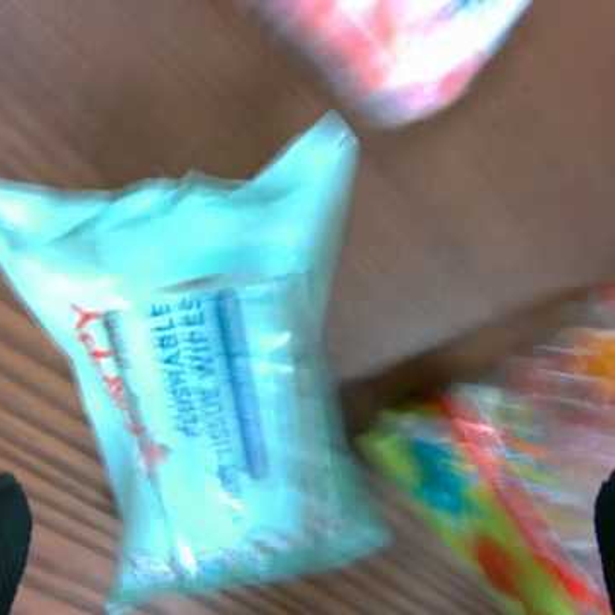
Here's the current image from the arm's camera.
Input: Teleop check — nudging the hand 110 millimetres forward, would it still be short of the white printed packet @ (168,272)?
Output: no
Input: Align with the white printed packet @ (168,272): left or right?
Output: left
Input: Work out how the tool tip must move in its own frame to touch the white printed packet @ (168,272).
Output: 32 millimetres left, 25 millimetres up and 44 millimetres forward
